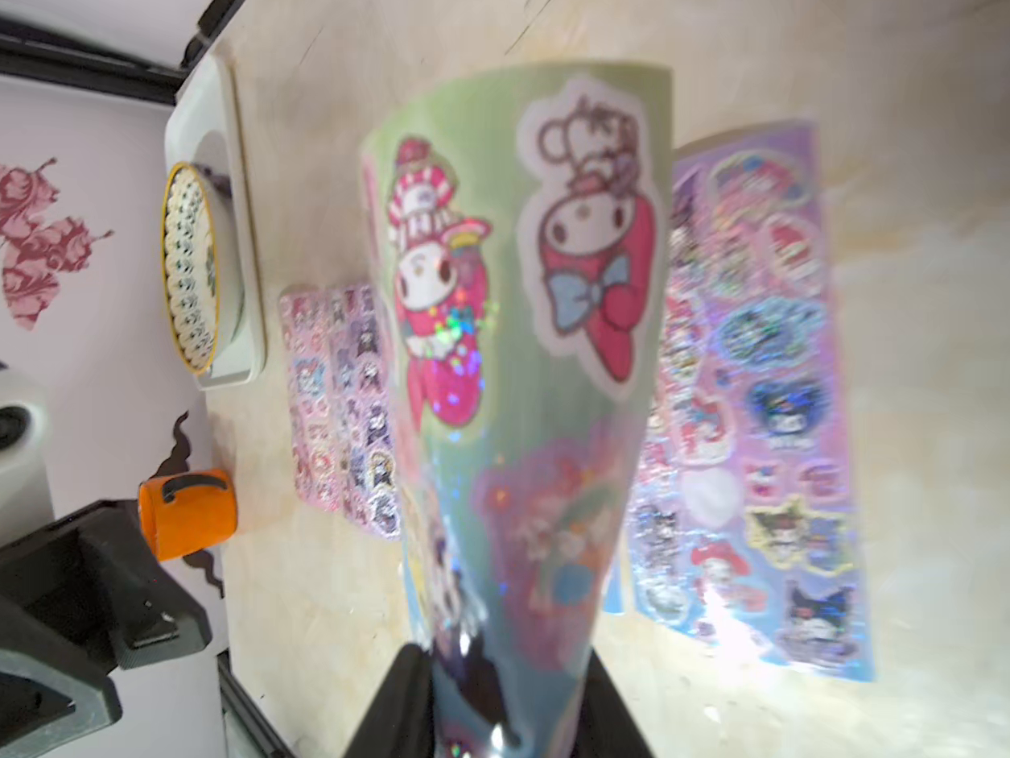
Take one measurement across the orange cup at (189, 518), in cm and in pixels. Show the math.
Actual size ~ 8.6 cm
Opposite edges: (181, 473), (195, 551)
Apparent size = sqrt((195 - 181)**2 + (551 - 473)**2) = 79 px
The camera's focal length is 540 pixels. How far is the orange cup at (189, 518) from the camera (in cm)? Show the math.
Depth = focal length * actual size / apparent size = 540 * 8.6 / 79 = 58.8 cm
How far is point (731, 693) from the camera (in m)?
0.206
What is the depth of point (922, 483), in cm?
15.8
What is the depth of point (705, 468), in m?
0.203
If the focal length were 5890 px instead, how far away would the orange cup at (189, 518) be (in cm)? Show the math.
Depth = focal length * actual size / apparent size = 5890 * 8.6 / 79 = 641.2 cm
